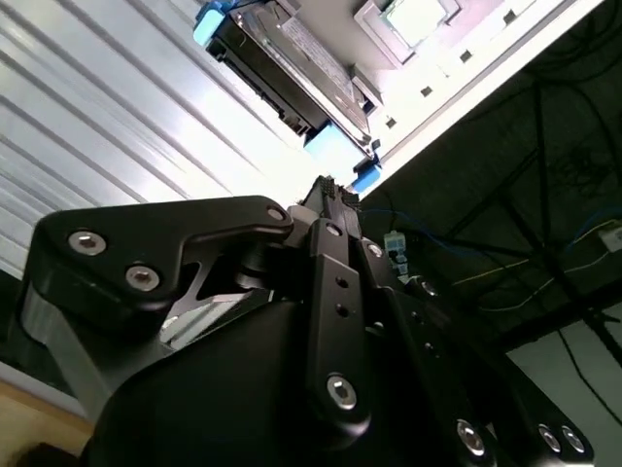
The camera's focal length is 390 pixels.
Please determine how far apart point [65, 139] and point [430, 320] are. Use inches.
16.0in
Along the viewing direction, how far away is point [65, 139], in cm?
37.5cm
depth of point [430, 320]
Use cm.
9.5cm
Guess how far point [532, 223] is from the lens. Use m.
1.316m
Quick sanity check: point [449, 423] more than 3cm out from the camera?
yes
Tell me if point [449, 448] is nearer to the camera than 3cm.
no
